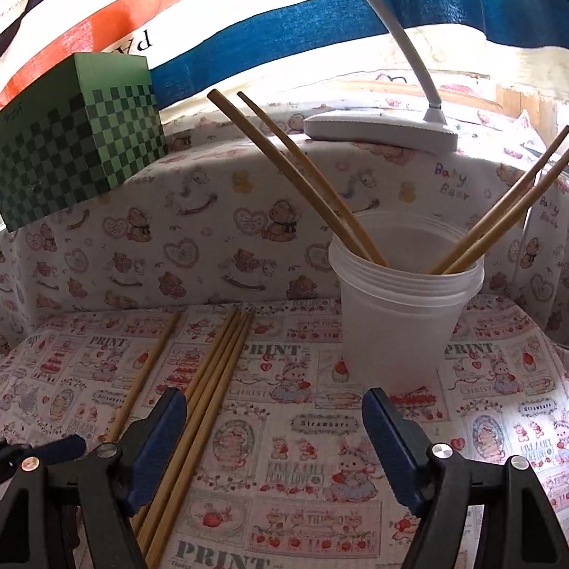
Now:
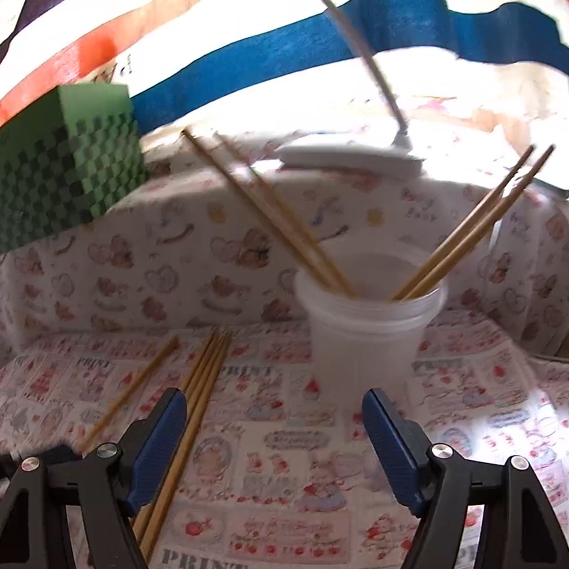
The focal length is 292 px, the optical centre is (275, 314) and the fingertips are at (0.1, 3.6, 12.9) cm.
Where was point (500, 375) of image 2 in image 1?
[530, 362]
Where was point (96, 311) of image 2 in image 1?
[111, 288]
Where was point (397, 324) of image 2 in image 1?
[436, 300]
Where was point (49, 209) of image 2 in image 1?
[63, 180]
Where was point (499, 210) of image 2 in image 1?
[536, 192]
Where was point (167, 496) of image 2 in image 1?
[184, 484]
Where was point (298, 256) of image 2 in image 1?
[334, 224]
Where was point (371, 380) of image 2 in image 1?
[402, 360]
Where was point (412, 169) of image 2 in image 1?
[447, 143]
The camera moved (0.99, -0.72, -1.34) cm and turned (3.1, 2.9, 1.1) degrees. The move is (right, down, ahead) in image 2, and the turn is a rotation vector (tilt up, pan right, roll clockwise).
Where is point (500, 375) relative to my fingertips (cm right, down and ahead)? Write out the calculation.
Match in image 1: (530, 362)
Lens distortion: too large to triangulate
Depth ~ 20.2 cm
Right of the camera ~ 20.5 cm
Down from the camera ~ 5.5 cm
From the fingertips = (right, down, depth) - fingertips = (20.5, 5.5, 20.2) - (0.1, 3.6, 12.9) = (20.4, 1.9, 7.3) cm
Is that point where the fingertips would close? no
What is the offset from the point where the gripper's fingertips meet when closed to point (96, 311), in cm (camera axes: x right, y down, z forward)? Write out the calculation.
Match in image 1: (111, 288)
Lens distortion: too large to triangulate
Depth ~ 29.4 cm
Right of the camera ~ -20.8 cm
Down from the camera ~ -0.4 cm
From the fingertips = (right, down, depth) - fingertips = (-20.8, -0.4, 29.4) - (0.1, 3.6, 12.9) = (-20.9, -4.0, 16.5) cm
Is that point where the fingertips would close? no
